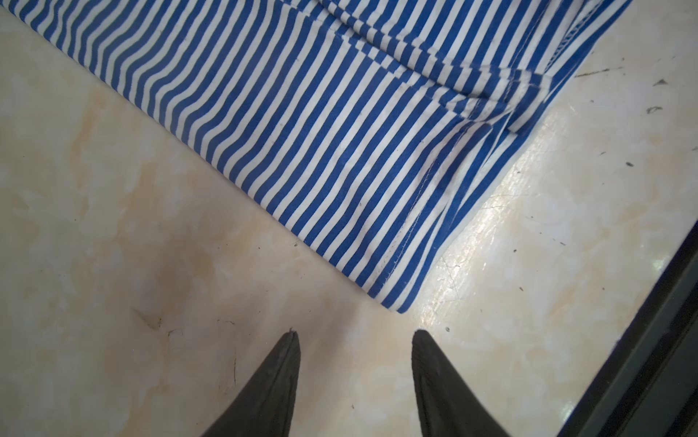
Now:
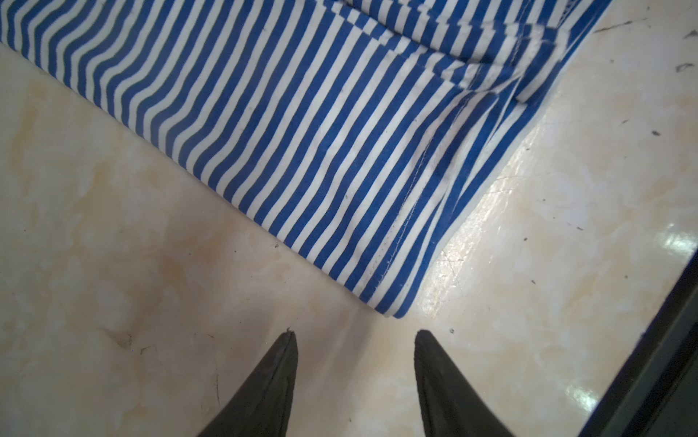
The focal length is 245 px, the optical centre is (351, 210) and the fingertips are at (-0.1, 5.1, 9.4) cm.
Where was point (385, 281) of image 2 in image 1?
[391, 279]
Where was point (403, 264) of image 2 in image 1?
[407, 264]
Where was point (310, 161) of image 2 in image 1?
[330, 171]
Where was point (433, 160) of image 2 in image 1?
[437, 176]
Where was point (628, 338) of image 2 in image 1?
[604, 344]
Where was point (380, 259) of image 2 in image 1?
[388, 259]
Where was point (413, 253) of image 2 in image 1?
[416, 256]
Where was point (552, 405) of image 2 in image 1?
[536, 401]
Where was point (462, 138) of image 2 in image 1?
[462, 160]
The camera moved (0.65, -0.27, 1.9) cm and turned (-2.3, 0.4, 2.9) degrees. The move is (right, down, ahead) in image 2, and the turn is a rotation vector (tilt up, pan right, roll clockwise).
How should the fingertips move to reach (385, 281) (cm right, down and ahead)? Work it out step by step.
Match in image 1: (391, 279)
Lens distortion: small, but non-square pixels can throw off triangulation
Estimated depth: about 12.4 cm
Right of the camera: about 1.7 cm
Down from the camera: about 3.4 cm
Offset = (right, down, depth) - fingertips = (1.7, 3.4, 12.4) - (-0.1, 5.1, 9.4) = (1.8, -1.7, 3.0) cm
Between the fingers? no
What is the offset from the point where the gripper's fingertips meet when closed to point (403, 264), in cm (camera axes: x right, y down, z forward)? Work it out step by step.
Match in image 1: (407, 264)
Lens distortion: small, but non-square pixels can throw off triangulation
Estimated depth: about 12.3 cm
Right of the camera: about 2.6 cm
Down from the camera: about 2.5 cm
Offset = (right, down, depth) - fingertips = (2.6, 2.5, 12.3) - (-0.1, 5.1, 9.4) = (2.7, -2.6, 2.9) cm
Between the fingers? no
